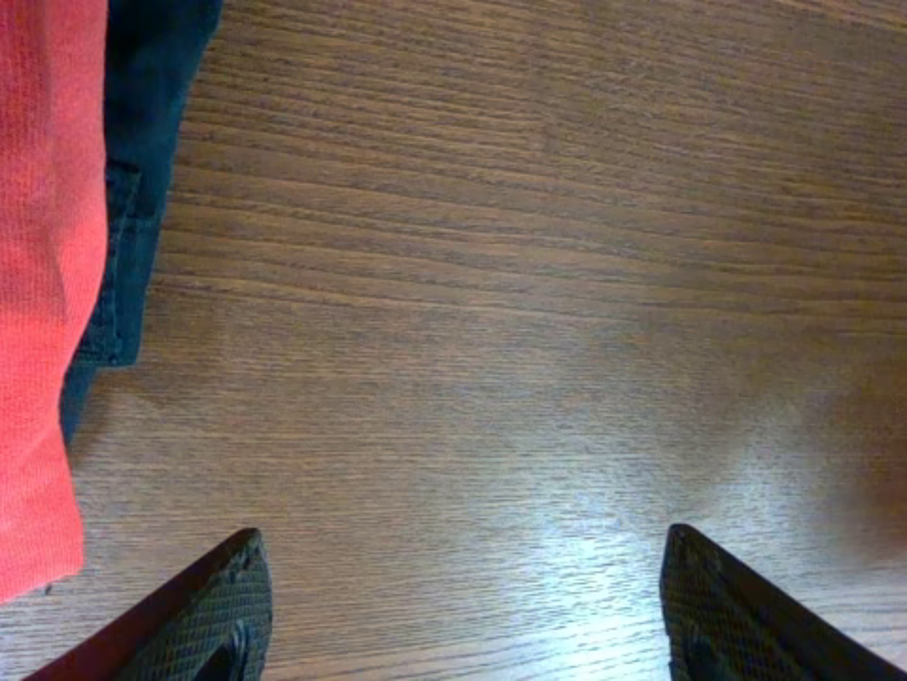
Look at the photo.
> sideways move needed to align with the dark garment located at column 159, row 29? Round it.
left: 7 centimetres
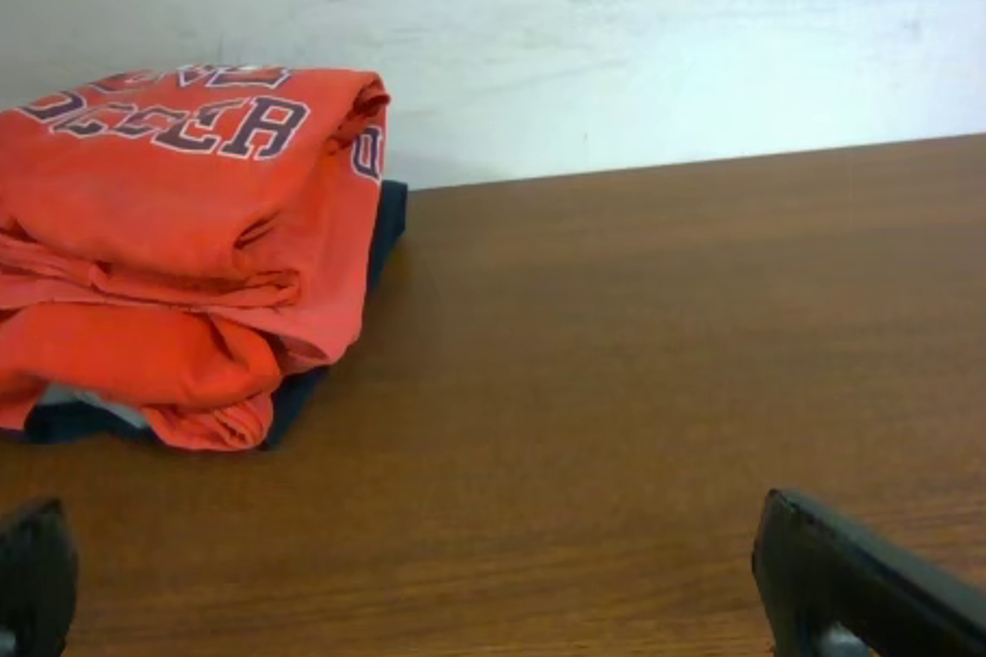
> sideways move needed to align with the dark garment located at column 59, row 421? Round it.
left: 19 centimetres
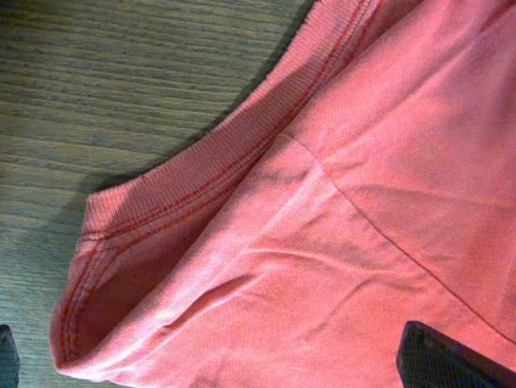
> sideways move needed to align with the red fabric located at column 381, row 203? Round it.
right: 7 centimetres
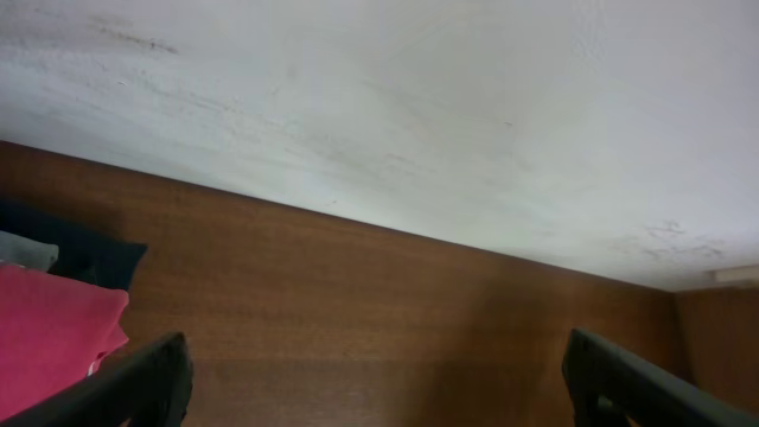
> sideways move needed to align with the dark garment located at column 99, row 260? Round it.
left: 20 centimetres
